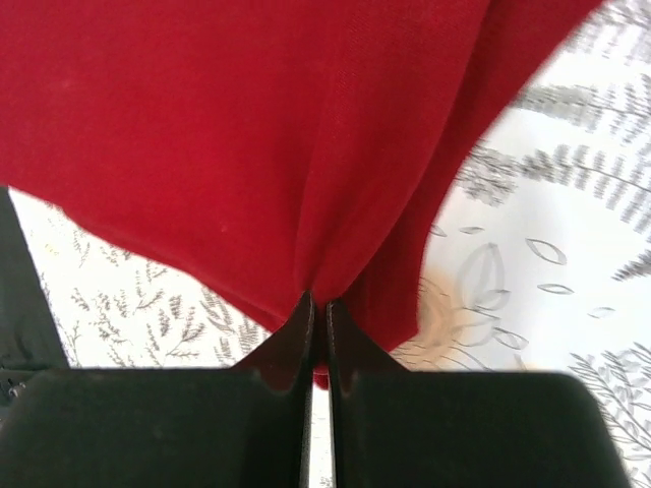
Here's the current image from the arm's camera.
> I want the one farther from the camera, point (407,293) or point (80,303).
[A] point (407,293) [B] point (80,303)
[B] point (80,303)
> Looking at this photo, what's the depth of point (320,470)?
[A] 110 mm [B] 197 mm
[B] 197 mm
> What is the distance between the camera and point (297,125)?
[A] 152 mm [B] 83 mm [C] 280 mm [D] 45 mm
[A] 152 mm
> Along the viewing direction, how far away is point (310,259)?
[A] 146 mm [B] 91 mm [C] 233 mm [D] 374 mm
[A] 146 mm
